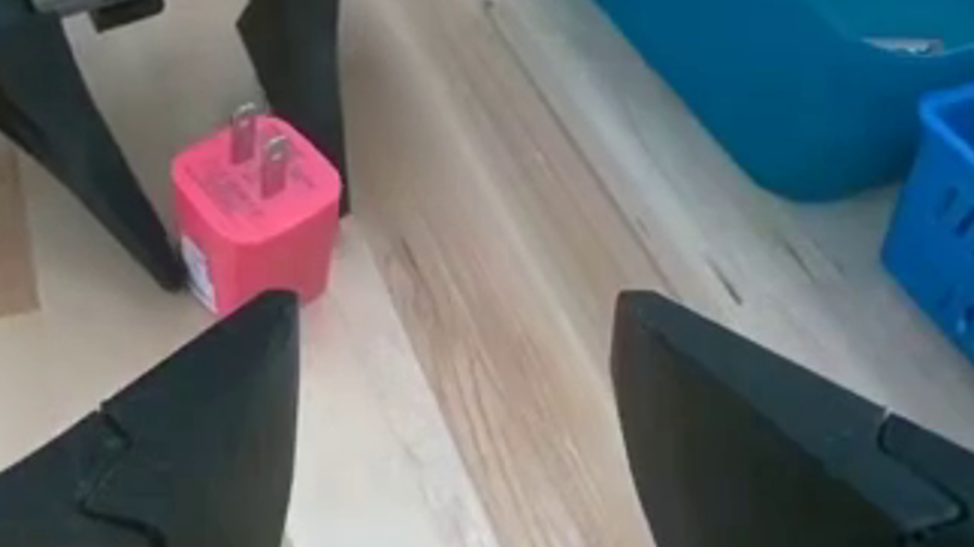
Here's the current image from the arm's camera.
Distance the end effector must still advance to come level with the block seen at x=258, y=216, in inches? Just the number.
4.4
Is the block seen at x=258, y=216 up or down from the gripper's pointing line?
down
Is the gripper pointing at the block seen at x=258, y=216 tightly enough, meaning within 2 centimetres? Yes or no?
no
